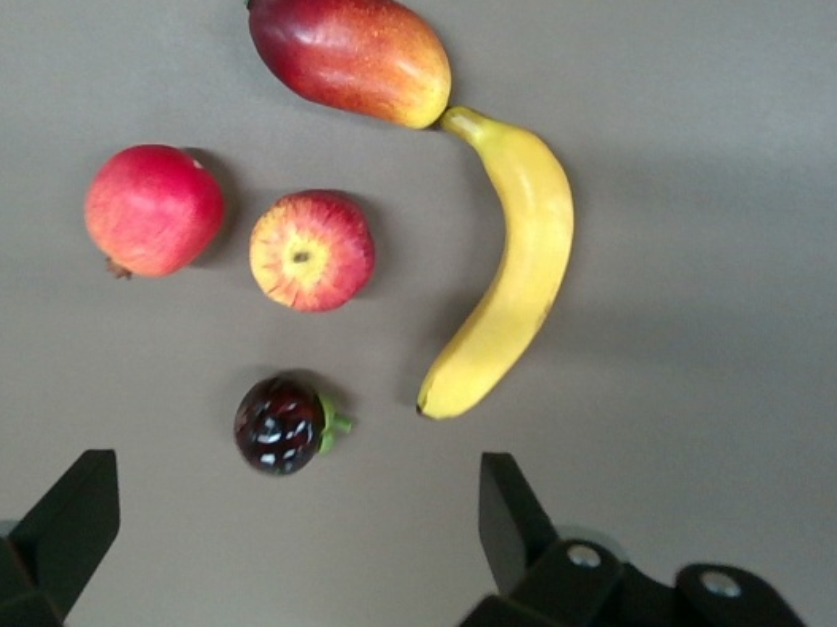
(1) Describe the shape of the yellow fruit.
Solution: It is long and curved, like a crescent, with narrower ends.
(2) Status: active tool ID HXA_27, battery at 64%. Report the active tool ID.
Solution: The active tool ID is HXA_27.
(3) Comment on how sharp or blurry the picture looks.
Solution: The picture is slightly soft, but the objects are still clear enough to make out.
(4) Quick one: fingertip distance to the apple at 313,251? Give it in meters.
Solution: 0.185
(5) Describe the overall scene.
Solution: Several fruit-like items, including a banana, a red apple and what looks like a mango, are spread out on a plain gray surface. A small dark, glossy round item with a green stem sits nearest the black gripper fingers at the bottom of the view.
